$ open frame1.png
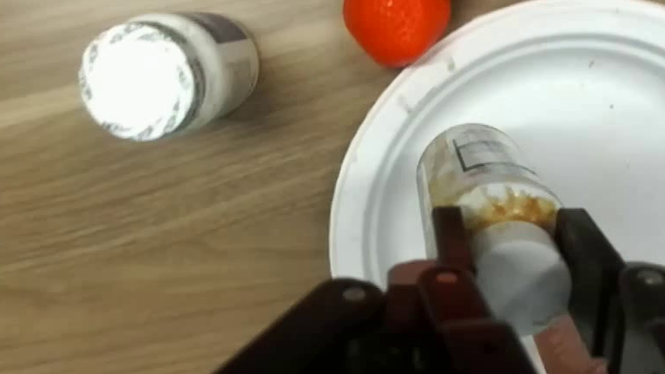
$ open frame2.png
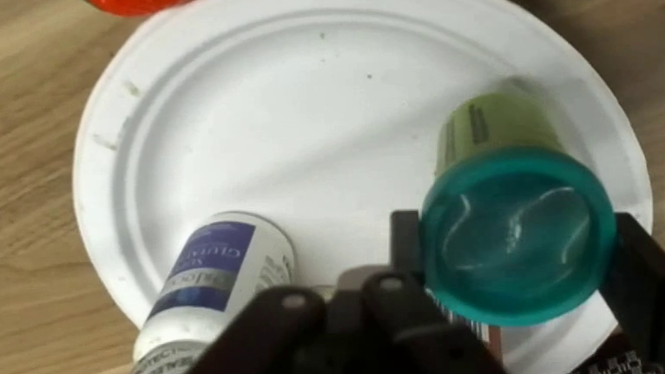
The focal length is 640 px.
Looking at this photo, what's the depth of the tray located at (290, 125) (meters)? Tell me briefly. Depth: 0.242 m.
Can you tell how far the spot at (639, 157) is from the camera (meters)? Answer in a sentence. I'd estimate 0.208 m.
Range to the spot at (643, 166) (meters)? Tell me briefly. 0.209 m from the camera.
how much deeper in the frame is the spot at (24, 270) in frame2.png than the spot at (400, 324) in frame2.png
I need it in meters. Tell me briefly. Something like 0.201 m.
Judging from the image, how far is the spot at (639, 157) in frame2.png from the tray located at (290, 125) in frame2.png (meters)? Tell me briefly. Somewhere around 0.126 m.
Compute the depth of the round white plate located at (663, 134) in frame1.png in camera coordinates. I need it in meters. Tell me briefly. Around 0.278 m.
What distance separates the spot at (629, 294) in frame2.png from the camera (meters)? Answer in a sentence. It's roughly 0.142 m from the lens.
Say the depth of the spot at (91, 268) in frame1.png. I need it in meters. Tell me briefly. Roughly 0.337 m.
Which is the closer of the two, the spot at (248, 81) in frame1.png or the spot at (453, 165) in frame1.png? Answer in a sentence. Pretty sure it's the spot at (453, 165) in frame1.png.
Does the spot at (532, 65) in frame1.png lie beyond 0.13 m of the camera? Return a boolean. true
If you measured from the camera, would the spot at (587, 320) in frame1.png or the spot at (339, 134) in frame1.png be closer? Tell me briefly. The spot at (587, 320) in frame1.png.
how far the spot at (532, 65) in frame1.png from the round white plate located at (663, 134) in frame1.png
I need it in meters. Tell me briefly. roughly 0.070 m
